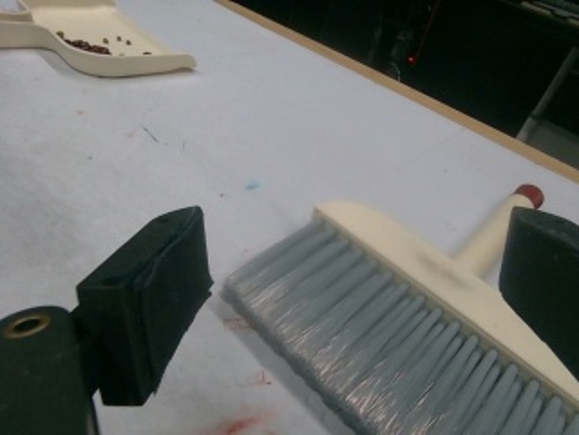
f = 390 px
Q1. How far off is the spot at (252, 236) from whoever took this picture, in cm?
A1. The camera is 22.4 cm from the spot at (252, 236).

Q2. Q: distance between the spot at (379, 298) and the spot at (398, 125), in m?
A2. Around 0.243 m.

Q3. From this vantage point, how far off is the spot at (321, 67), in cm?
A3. It's roughly 46.4 cm from the lens.

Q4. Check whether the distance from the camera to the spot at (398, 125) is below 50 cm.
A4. yes

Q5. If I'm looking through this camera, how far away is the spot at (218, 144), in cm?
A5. About 29.1 cm.

